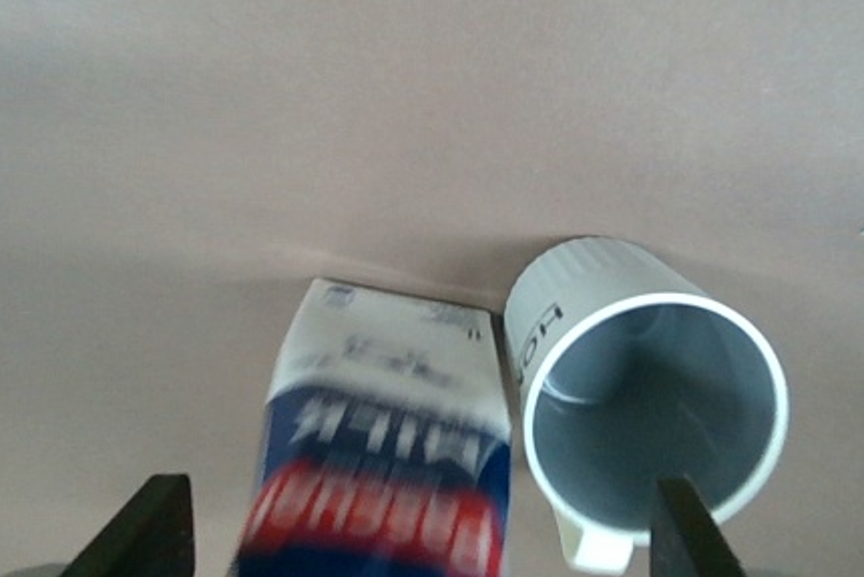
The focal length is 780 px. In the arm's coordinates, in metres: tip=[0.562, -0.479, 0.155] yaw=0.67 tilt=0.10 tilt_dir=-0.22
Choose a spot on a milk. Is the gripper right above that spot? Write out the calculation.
Milk: at (374, 511)
Spot straight below the gripper: (421, 411)
Error right in the picture ≈ -0.011 m
Error up in the picture ≈ -0.008 m
Picture right, in the arm's axes = (cos(yaw), sin(yaw)) = (cos(0.67), sin(0.67)) = (0.784, 0.621)
Picture up, in the arm's axes = (-sin(yaw), cos(yaw)) = (-0.621, 0.784)
Move = error right · picture right + error up · picture up = -0.011 · (0.784, 0.621) + (-0.008) · (-0.621, 0.784) = (-0.004, -0.013) m
Target = tip + move = (0.562, -0.479) + (-0.004, -0.013) = (0.558, -0.492) m
Length of the move = √((-0.004)² + (-0.013)²) = 0.014 m
Lined up (within 0.02 m)? 0.014 < 0.02, so yes
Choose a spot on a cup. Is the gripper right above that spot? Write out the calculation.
Cup: at (650, 391)
Spot straight below the gripper: (421, 411)
Error right in the picture ≈ 0.092 m
Error up in the picture ≈ -0.030 m (measured in the arm's xy plane; from this camera angle, the point appears above the landing spot)
Picture right, in the arm's axes = (cos(yaw), sin(yaw)) = (cos(0.67), sin(0.67)) = (0.784, 0.621)
Picture up, in the arm's axes = (-sin(yaw), cos(yaw)) = (-0.621, 0.784)
Move = error right · picture right + error up · picture up = 0.092 · (0.784, 0.621) + (-0.030) · (-0.621, 0.784) = (0.091, 0.034) m
Target = tip + move = (0.562, -0.479) + (0.091, 0.034) = (0.653, -0.445) m
Length of the move = √(0.091² + 0.034²) = 0.097 m
Lined up (within 0.02 m)? 0.097 ≥ 0.02, so no
